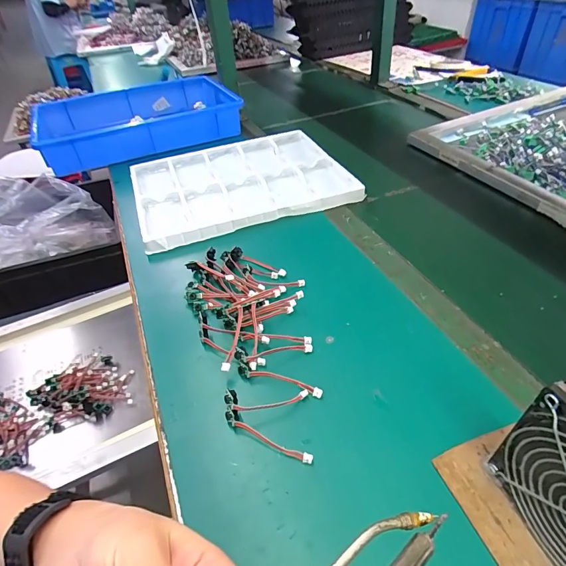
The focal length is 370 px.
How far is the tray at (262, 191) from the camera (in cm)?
68.2
